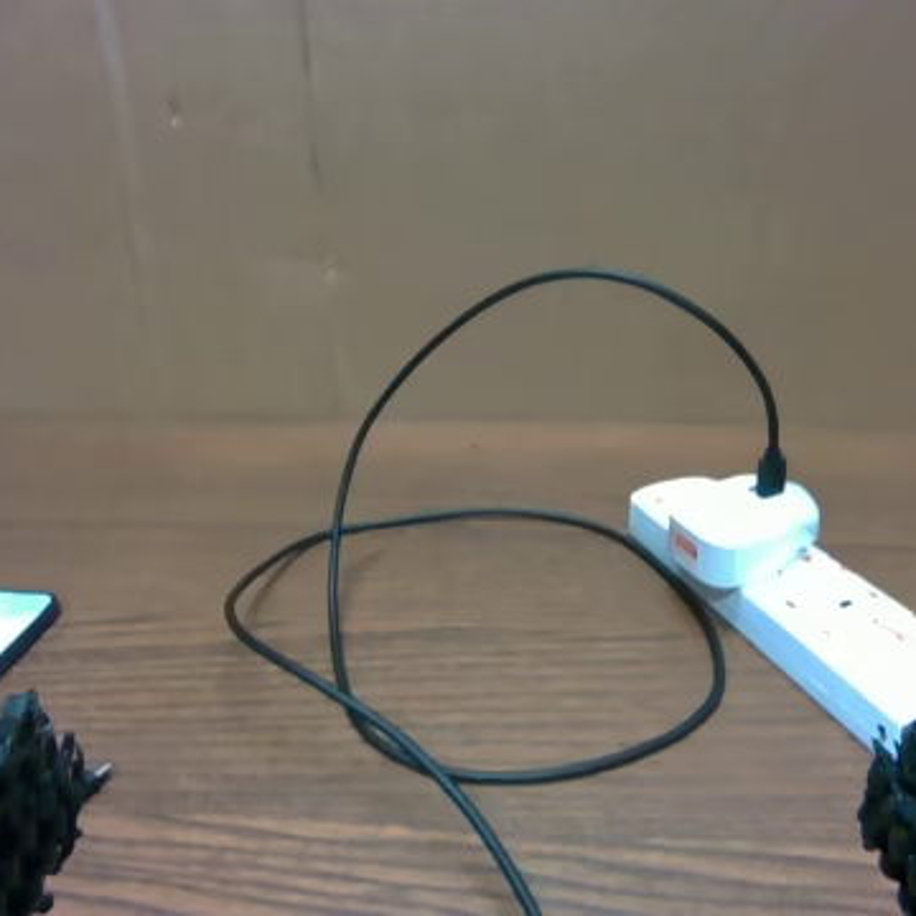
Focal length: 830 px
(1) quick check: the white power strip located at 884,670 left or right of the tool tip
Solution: right
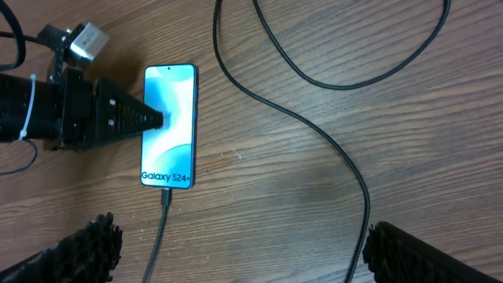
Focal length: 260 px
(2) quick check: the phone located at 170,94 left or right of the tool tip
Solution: left
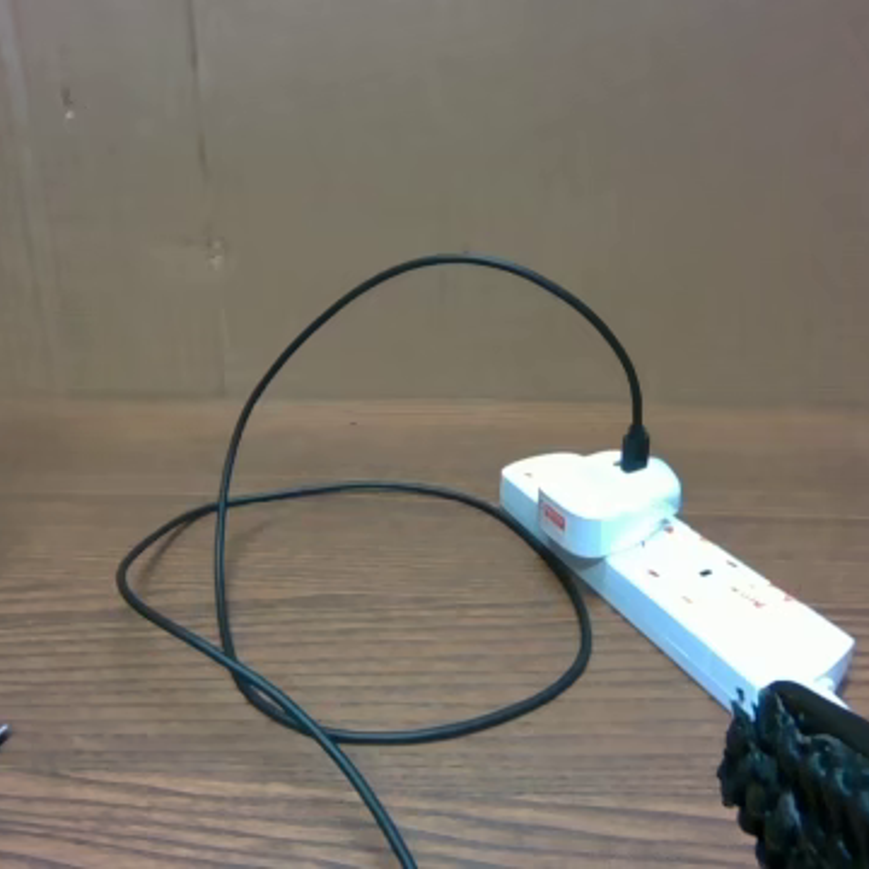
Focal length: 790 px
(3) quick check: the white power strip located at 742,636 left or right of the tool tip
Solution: right
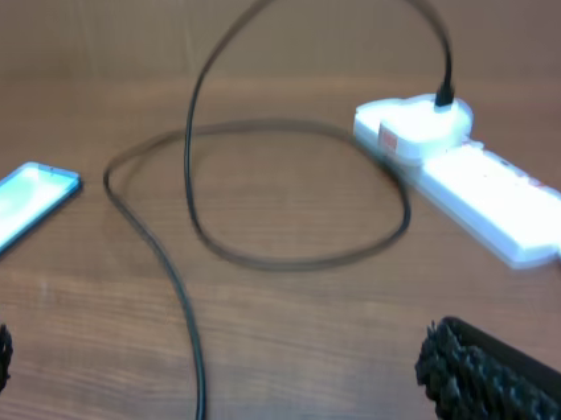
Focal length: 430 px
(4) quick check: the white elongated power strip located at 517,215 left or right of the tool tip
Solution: right
